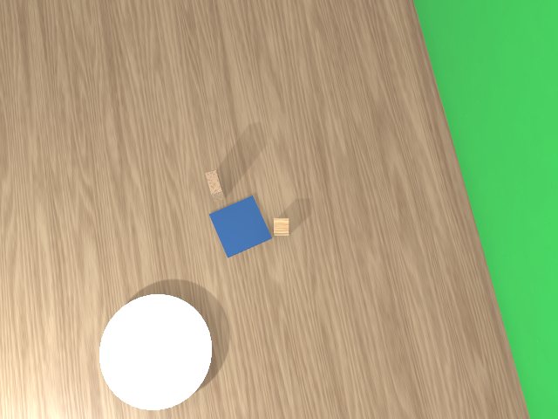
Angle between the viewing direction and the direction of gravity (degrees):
14
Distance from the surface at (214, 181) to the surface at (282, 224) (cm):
15.1
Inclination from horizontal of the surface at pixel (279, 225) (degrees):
0
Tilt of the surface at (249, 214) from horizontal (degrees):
0
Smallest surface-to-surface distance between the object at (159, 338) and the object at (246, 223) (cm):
11.1
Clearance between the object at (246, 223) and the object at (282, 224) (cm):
0.6
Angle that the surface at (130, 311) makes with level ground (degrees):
29
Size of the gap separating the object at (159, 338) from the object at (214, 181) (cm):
19.5
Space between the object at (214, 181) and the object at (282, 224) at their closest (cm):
10.4
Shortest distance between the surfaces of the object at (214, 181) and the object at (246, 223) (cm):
1.6
